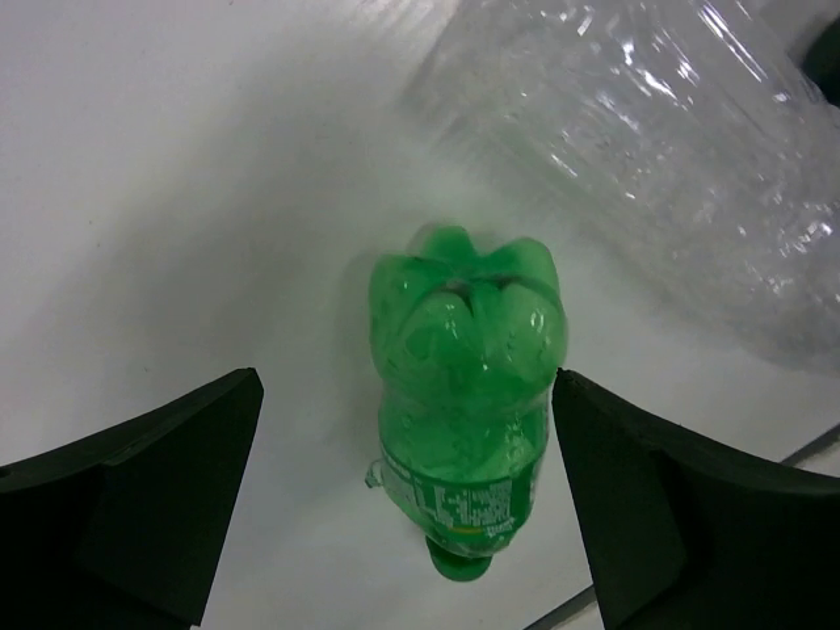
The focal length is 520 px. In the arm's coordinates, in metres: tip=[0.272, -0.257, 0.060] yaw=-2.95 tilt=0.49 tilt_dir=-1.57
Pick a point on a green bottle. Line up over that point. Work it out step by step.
Green bottle: at (467, 324)
Spot straight below the gripper: (401, 379)
Error right in the picture ≈ 0.017 m
Error up in the picture ≈ 0.020 m
Picture right, in the arm's axes = (cos(yaw), sin(yaw)) = (cos(-2.95), sin(-2.95)) = (-0.982, -0.190)
Picture up, in the arm's axes = (-sin(yaw), cos(yaw)) = (0.190, -0.982)
Move = error right × picture right + error up × picture up = 0.017 × (-0.982, -0.190) + 0.020 × (0.190, -0.982) = (-0.013, -0.023) m
New position = tip + move = (0.272, -0.257) + (-0.013, -0.023) = (0.259, -0.280) m
Length of the move = √((-0.013)² + (-0.023)²) = 0.026 m
Already lined up (within 0.02 m)? 0.026 ≥ 0.02, so no
